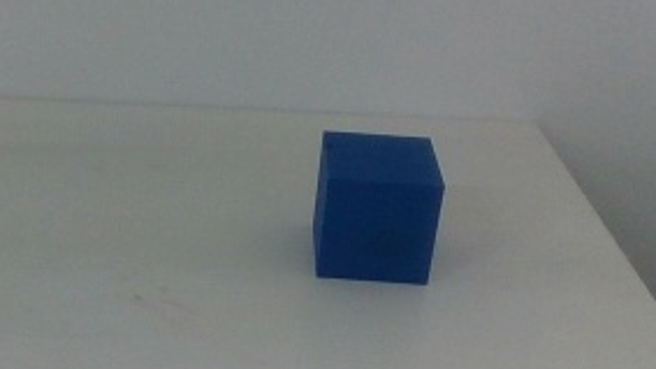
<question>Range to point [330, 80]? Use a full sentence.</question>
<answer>The estimated depth of point [330, 80] from the camera is 64.9 cm.</answer>
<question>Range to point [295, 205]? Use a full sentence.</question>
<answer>The estimated depth of point [295, 205] from the camera is 54.1 cm.</answer>
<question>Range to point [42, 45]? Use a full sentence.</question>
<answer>The estimated depth of point [42, 45] from the camera is 62.2 cm.</answer>
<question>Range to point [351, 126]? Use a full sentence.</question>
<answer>The estimated depth of point [351, 126] from the camera is 64.3 cm.</answer>
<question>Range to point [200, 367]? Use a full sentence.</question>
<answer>The estimated depth of point [200, 367] from the camera is 40.1 cm.</answer>
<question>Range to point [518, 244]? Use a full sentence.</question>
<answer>The estimated depth of point [518, 244] from the camera is 52.4 cm.</answer>
